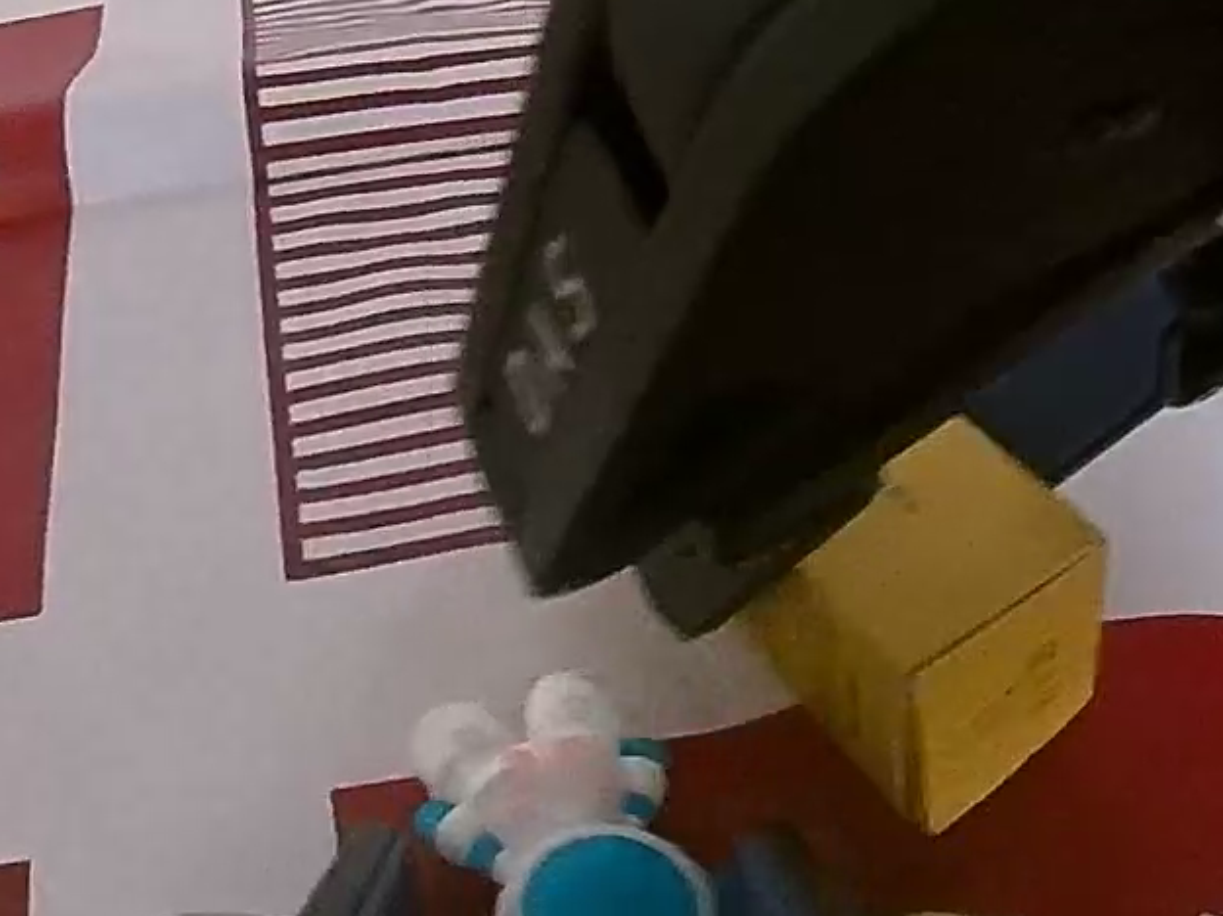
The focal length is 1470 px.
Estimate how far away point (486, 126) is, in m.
0.285
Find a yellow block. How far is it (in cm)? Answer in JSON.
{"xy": [942, 629], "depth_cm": 14.9}
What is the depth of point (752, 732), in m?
0.185
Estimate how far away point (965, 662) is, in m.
0.150
